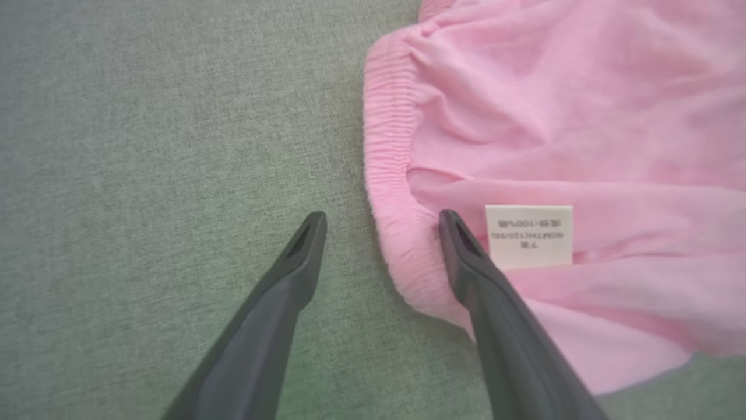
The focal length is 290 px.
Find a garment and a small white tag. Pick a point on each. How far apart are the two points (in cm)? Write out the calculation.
Garment: pixel (550, 102), depth ≈ 12.3 cm
Small white tag: pixel (529, 229), depth ≈ 9.5 cm
Gap in the image plane ≈ 5.8 cm
Depth gap = 12.3 - 9.5 = 2.8 cm
Total distance = sqrt(gap in the image plane^2 + depth gap^2) = sqrt(5.8^2 + 2.8^2) = 6.4 cm
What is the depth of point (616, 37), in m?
0.130
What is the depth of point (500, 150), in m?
0.118
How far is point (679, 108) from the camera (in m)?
0.121
